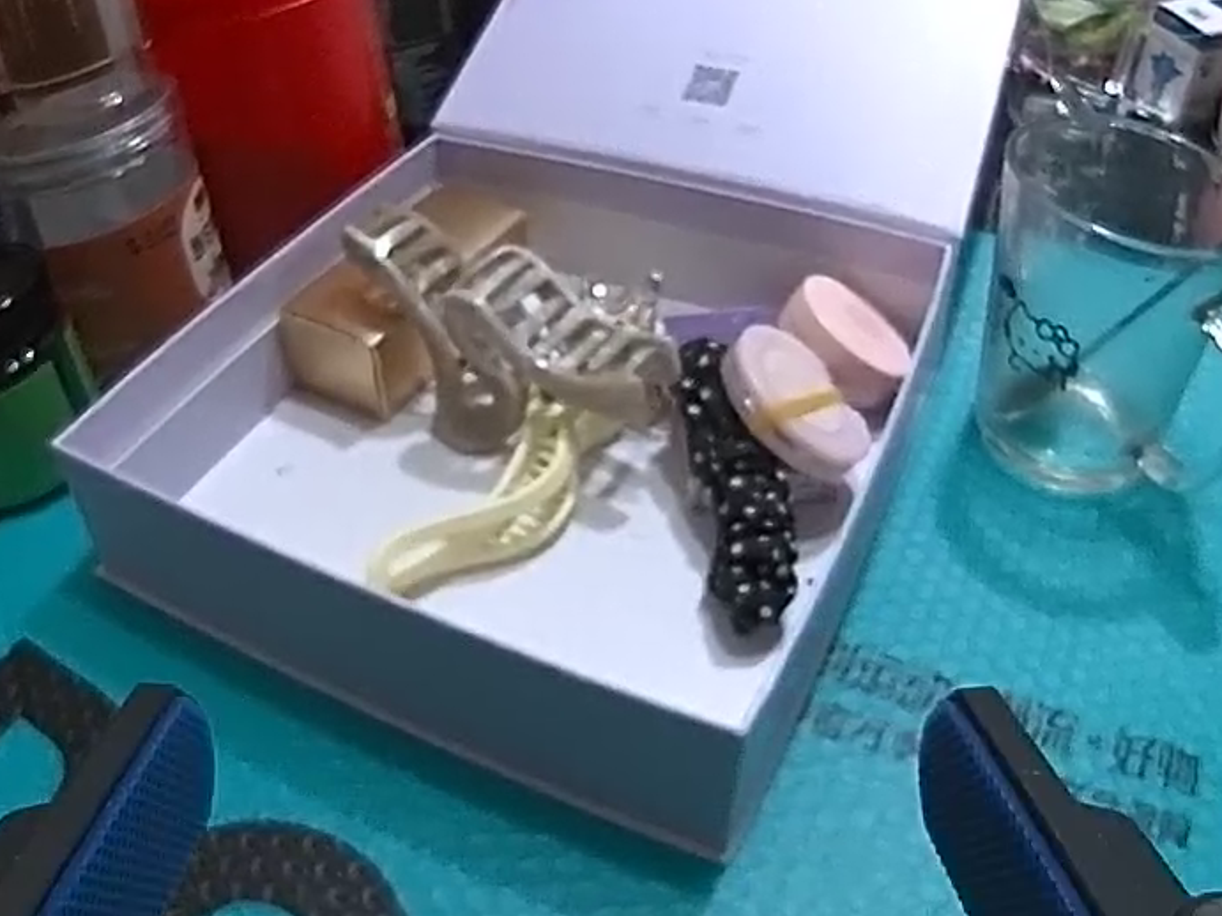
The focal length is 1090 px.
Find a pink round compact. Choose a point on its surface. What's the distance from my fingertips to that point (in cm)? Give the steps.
Where the fingertips would meet: at (577, 696), depth ≈ 12.9 cm
Pink round compact: at (849, 335), depth ≈ 36.2 cm
Forward = object depth − fingertip depth = 36.2 − 12.9 = 23.3 cm
Right of the fingertips ≈ 9.5 cm
Down from the fingertips ≈ -5.8 cm
Total distance = √(forward² + right² + down²) = √(23.3² + 9.5² + (-5.8)²) = 25.8 cm
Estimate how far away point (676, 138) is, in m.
0.41
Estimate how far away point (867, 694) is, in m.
0.29
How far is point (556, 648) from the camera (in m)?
0.31
